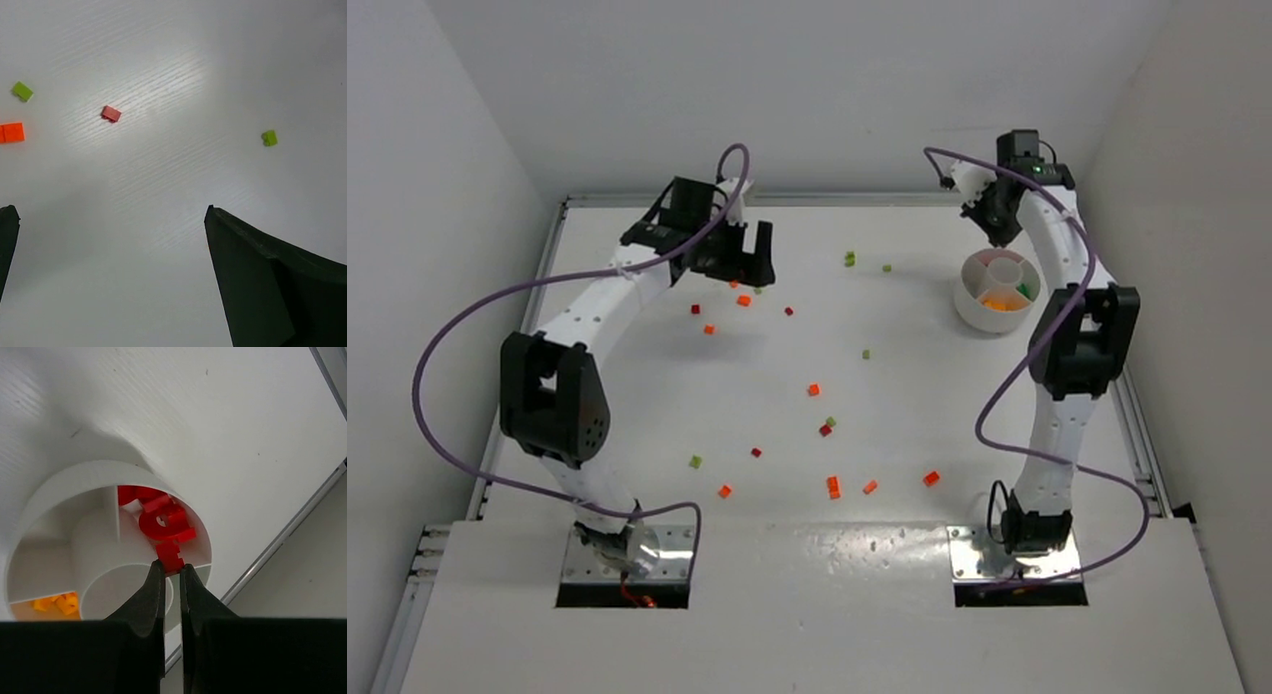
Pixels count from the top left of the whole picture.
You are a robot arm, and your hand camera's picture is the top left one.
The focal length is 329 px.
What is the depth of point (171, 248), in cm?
34.3
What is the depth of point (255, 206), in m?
0.362
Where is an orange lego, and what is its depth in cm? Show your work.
Position in the image: (10, 131)
Opposite edges: (8, 123), (10, 143)
Apparent size = sqrt((10 - 8)**2 + (143 - 123)**2) = 20 px
Real size ~ 1.7 cm
Distance = focal length * real size / apparent size = 329 * 1.7 / 20 = 28.0 cm
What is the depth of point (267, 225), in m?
0.369
